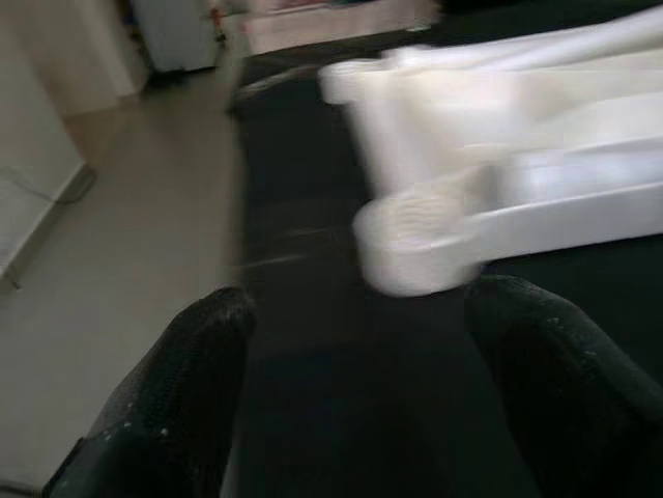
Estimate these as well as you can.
Given the round socket @ (414, 244) and point (396, 106), the farther one from the lens is point (396, 106).
In camera coordinates, point (558, 381) has a depth of 67 millimeters.
The distance of point (235, 336) from the round socket @ (414, 244) is about 130 millimeters.
The photo places point (209, 300) at a depth of 89 millimeters.
In this image, the depth of point (235, 336) is roughly 89 millimeters.
The estimated depth of point (127, 385) from the camera is 64 millimeters.
Measured in 3D, the distance from point (558, 381) to point (209, 300) is 67 millimeters.
In camera coordinates, point (340, 85) has a depth of 425 millimeters.
